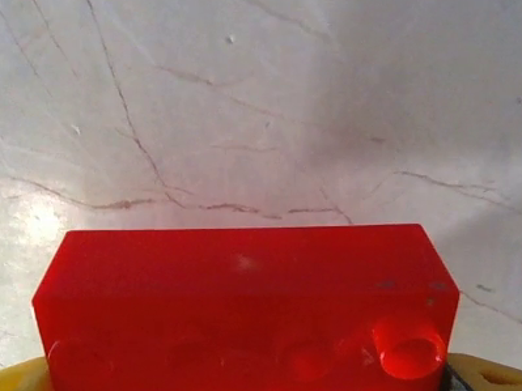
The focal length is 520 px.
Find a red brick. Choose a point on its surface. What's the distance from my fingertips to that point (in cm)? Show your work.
Where the fingertips would meet: pixel (250, 385), depth ≈ 9.3 cm
Red brick: pixel (242, 335), depth ≈ 7.9 cm
Ahead = object depth − fingertip depth = 7.9 − 9.3 = -1.4 cm
Right of the fingertips ≈ -0.1 cm
Down from the fingertips ≈ -1.3 cm
Distance = √(ahead² + right² + down²) = √((-1.4)² + (-0.1)² + (-1.3)²) = 1.9 cm
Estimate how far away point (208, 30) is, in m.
0.095
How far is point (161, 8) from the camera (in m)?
0.093
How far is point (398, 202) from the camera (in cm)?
11.1
